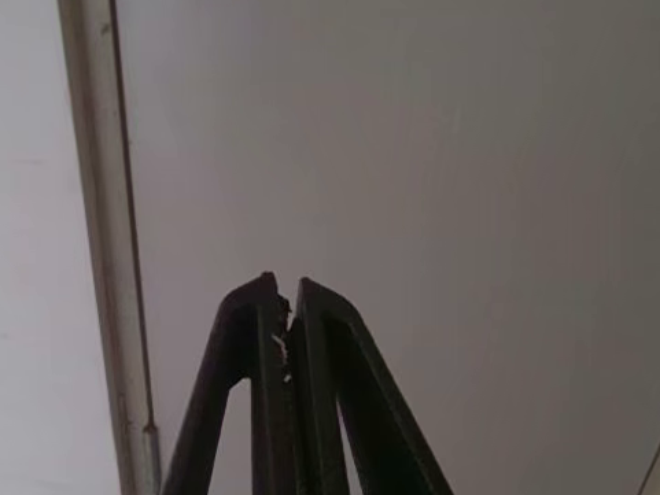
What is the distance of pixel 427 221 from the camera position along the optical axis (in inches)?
30.03

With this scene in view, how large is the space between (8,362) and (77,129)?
277 mm

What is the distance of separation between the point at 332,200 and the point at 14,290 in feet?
0.986

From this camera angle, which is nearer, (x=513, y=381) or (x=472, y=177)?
(x=472, y=177)

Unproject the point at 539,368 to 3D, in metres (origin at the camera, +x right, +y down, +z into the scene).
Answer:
(0.187, 0.112, 0.846)

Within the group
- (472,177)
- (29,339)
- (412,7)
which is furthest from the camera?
(29,339)

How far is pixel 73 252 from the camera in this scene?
2.516 feet

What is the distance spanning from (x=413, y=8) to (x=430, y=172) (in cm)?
13.1

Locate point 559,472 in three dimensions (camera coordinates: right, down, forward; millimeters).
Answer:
(227, 228, 925)

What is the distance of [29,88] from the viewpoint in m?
0.682

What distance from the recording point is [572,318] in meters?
0.813

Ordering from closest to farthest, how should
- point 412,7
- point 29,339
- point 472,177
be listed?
point 412,7 → point 472,177 → point 29,339

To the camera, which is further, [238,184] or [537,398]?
[537,398]

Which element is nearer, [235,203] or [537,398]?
[235,203]

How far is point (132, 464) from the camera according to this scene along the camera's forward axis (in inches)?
37.31

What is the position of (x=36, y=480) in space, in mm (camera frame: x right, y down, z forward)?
(-326, 258, 948)

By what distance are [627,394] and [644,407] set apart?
1.01 inches

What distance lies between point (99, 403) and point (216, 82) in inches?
14.06

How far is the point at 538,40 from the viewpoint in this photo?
0.675 m

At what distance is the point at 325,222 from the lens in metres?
0.770

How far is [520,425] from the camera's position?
889mm

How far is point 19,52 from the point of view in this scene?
2.187 feet
